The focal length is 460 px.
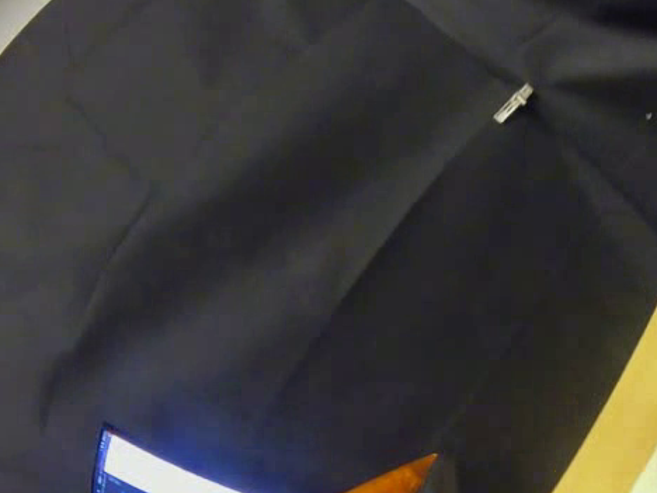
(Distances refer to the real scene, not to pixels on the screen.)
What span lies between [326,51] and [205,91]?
0.239 meters

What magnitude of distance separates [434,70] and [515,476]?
3.165 ft

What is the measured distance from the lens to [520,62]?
2.655ft

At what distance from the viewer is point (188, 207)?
0.796 meters

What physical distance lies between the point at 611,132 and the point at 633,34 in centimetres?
26.7

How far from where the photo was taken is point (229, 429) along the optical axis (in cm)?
79.0

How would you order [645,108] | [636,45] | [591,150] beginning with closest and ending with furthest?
[636,45], [645,108], [591,150]

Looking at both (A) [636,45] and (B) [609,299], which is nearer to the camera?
(A) [636,45]

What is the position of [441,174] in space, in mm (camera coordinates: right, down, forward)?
(205, -153, 838)

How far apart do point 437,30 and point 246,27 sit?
1.269ft

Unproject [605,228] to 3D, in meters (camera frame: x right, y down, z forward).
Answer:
(0.596, -0.053, 0.870)

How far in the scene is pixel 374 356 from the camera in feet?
2.672

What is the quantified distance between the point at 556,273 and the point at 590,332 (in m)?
0.176

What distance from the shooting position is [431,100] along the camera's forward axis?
0.834 meters

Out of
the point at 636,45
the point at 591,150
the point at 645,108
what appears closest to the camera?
the point at 636,45

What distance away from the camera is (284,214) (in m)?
0.808

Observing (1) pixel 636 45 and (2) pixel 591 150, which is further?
(2) pixel 591 150

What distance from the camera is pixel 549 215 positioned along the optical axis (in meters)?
0.859

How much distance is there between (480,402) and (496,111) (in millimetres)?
667

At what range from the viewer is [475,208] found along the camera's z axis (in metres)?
0.843

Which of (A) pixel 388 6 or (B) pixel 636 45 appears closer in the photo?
(B) pixel 636 45

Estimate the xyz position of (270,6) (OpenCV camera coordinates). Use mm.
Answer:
(-184, -517, 802)

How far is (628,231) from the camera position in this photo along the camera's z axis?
0.874 metres
